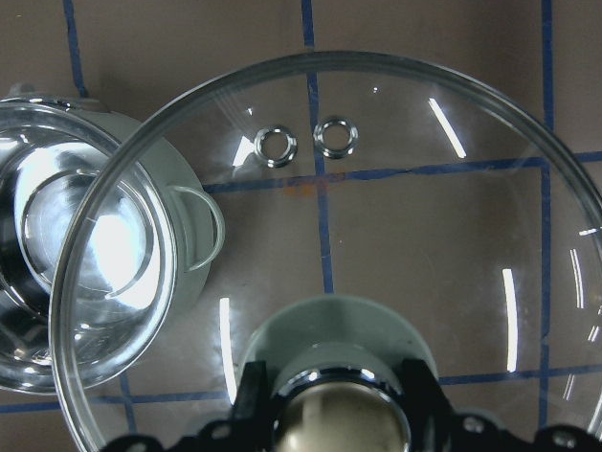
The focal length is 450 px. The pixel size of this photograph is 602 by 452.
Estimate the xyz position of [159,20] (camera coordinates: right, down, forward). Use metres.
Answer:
(-0.144, -0.209, 0.452)

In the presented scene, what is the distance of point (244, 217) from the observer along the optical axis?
0.482m

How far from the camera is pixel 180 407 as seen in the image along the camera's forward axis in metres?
0.521

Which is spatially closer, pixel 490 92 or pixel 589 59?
pixel 490 92

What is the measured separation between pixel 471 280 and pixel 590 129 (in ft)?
0.645

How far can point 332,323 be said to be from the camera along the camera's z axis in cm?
15.6

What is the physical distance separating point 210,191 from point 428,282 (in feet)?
0.844

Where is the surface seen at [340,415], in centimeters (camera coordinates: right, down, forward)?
(1.1, 5.2, 12.2)

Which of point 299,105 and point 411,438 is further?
point 299,105

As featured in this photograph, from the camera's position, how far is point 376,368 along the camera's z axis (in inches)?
5.27

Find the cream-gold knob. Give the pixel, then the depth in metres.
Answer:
(336, 420), 0.121 metres

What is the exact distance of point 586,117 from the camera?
1.498ft

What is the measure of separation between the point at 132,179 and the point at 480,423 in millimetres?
318

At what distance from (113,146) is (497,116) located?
27.4 cm

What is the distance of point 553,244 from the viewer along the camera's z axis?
0.477 meters

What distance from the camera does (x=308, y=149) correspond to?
466mm

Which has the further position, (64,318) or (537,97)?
(537,97)

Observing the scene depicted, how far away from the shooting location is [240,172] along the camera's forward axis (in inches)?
18.57
